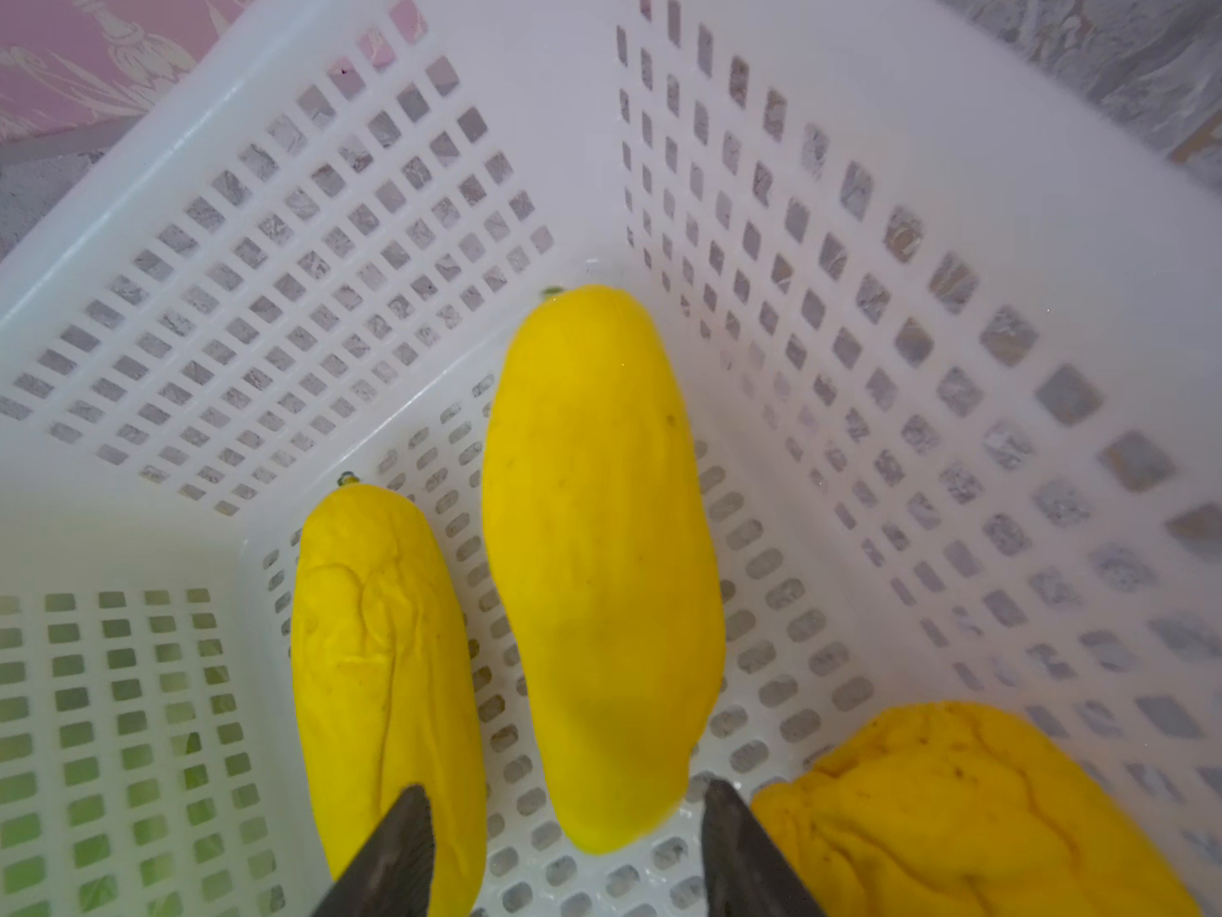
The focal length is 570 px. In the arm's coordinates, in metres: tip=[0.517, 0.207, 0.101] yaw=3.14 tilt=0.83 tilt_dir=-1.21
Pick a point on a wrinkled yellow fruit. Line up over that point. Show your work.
Wrinkled yellow fruit: pixel (600, 552)
Where the gripper would land: (606, 785)
Error right in the picture ≈ 0.005 m
Error up in the picture ≈ 0.044 m
Picture right, in the arm's axes = (cos(yaw), sin(yaw)) = (cos(3.14), sin(3.14)) = (-1.000, 0.002)
Picture up, in the arm's axes = (-sin(yaw), cos(yaw)) = (-0.002, -1.000)
Move = error right * picture right + error up * picture up = 0.005 * (-1.000, 0.002) + 0.044 * (-0.002, -1.000) = (-0.005, -0.044) m
New position = tip + move = (0.517, 0.207) + (-0.005, -0.044) = (0.512, 0.163) m
Length of the move = sqrt((-0.005)^2 + (-0.044)^2) = 0.044 m
Lined up already (within 0.02 m)? 0.044 >= 0.02, so no
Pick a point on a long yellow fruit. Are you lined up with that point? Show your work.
Long yellow fruit: pixel (387, 723)
Where the gripper would land: (606, 785)
Error right in the picture ≈ -0.060 m
Error up in the picture ≈ 0.011 m
Picture right, in the arm's axes = (cos(yaw), sin(yaw)) = (cos(3.14), sin(3.14)) = (-1.000, 0.002)
Picture up, in the arm's axes = (-sin(yaw), cos(yaw)) = (-0.002, -1.000)
Move = error right * picture right + error up * picture up = -0.060 * (-1.000, 0.002) + 0.011 * (-0.002, -1.000) = (0.060, -0.011) m
New position = tip + move = (0.517, 0.207) + (0.060, -0.011) = (0.577, 0.196) m
Length of the move = sqrt(0.060^2 + (-0.011)^2) = 0.061 m
Lined up (within 0.02 m)? 0.061 >= 0.02, so no
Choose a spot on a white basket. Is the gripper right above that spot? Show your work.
White basket: pixel (1021, 384)
Where the gripper would land: (606, 785)
Error right in the picture ≈ 0.074 m
Error up in the picture ≈ 0.057 m
Picture right, in the arm's axes = (cos(yaw), sin(yaw)) = (cos(3.14), sin(3.14)) = (-1.000, 0.002)
Picture up, in the arm's axes = (-sin(yaw), cos(yaw)) = (-0.002, -1.000)
Move = error right * picture right + error up * picture up = 0.074 * (-1.000, 0.002) + 0.057 * (-0.002, -1.000) = (-0.074, -0.057) m
New position = tip + move = (0.517, 0.207) + (-0.074, -0.057) = (0.443, 0.150) m
Length of the move = sqrt((-0.074)^2 + (-0.057)^2) = 0.093 m
Lined up (within 0.02 m)? 0.093 >= 0.02, so no
